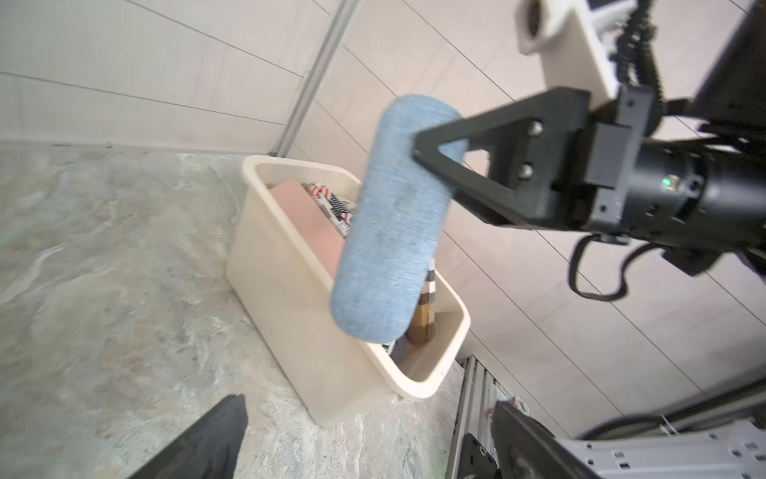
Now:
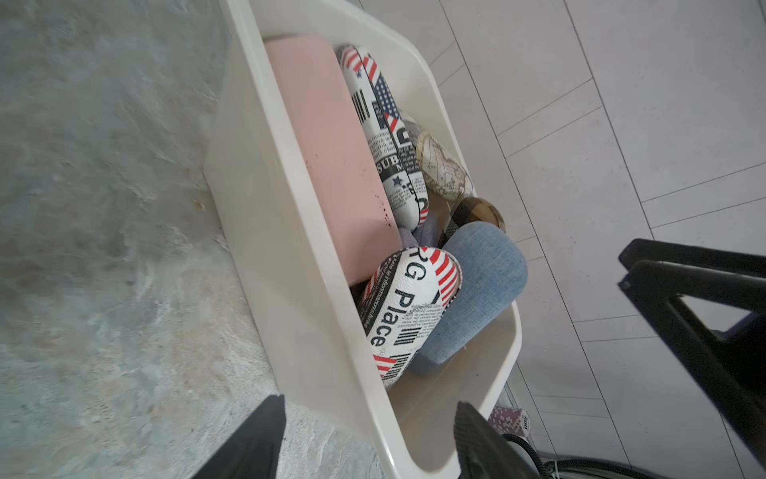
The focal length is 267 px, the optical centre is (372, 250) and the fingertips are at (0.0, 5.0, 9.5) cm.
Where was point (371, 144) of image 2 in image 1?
[337, 230]
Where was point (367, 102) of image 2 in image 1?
[327, 209]
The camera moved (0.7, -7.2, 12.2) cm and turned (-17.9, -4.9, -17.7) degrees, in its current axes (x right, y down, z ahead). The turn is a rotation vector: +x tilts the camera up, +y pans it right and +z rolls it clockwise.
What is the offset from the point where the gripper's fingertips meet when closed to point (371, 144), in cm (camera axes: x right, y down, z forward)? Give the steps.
Match in image 1: (337, 230)
Lens distortion: small, but non-square pixels can throw off triangulation
Estimated depth ≈ 21.3 cm
Right of the camera ≈ -0.1 cm
Down from the camera ≈ -7.9 cm
From the fingertips = (right, down, depth) - fingertips = (-0.1, -7.9, 21.3) - (0.0, 5.0, 9.5) = (-0.1, -12.9, 11.8) cm
Between the fingers? no
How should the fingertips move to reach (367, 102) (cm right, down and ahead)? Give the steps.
Match in image 1: (327, 209)
Lens distortion: small
Without the rotation = (327, 209) rotated by (17.9, 4.9, 17.7) degrees = (376, 108)
Disparity in x = 376 - 367 = 9 px, too small to triangulate
Estimated depth ≈ 21.4 cm
Right of the camera ≈ -0.4 cm
Down from the camera ≈ -11.2 cm
From the fingertips = (right, down, depth) - fingertips = (-0.4, -11.2, 21.4) - (0.0, 5.0, 9.5) = (-0.4, -16.2, 11.9) cm
Between the fingers? no
